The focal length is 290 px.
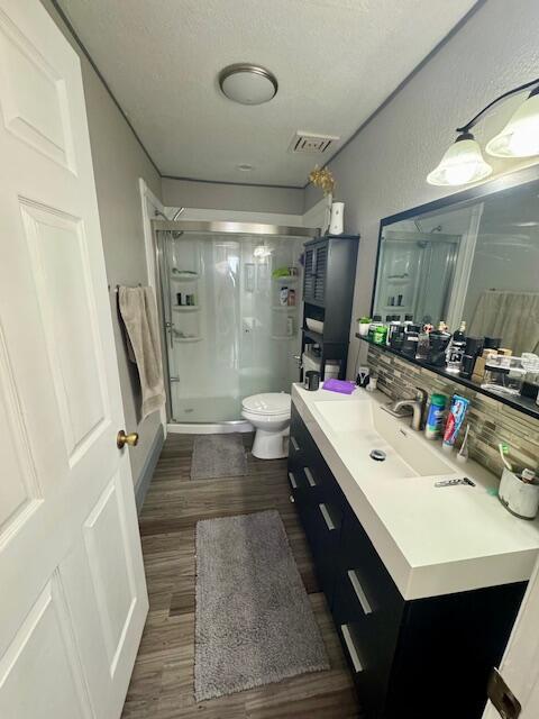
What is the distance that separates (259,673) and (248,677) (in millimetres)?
44

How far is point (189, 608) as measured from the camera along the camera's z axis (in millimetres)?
1328

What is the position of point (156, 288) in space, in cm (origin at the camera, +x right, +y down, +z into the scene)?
(-97, -61, 248)

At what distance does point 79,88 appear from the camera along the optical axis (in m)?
0.81

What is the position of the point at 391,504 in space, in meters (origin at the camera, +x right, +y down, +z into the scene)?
(0.35, 0.42, 0.83)

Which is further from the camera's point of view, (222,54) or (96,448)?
(222,54)

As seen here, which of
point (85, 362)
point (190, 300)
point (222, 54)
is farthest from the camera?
point (190, 300)

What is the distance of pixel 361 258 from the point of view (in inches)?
72.4

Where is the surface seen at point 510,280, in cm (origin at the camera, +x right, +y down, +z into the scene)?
(80, -26, 96)

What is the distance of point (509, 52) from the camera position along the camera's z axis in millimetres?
916

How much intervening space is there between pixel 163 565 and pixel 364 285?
6.43 ft

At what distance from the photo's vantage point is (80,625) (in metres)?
0.72

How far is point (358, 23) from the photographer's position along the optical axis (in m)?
1.08

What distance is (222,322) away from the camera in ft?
9.88

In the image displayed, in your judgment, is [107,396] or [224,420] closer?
[107,396]

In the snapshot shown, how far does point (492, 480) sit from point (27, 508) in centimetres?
128

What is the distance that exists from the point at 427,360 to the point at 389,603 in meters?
0.84

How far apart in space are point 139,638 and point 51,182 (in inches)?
64.4

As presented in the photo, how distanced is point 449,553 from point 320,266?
174 cm

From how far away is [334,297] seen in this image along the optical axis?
1925 mm

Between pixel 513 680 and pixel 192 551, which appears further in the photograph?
pixel 192 551

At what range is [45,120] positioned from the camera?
0.64 metres

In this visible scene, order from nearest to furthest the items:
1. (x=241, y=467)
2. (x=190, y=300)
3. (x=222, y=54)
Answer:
(x=222, y=54)
(x=241, y=467)
(x=190, y=300)
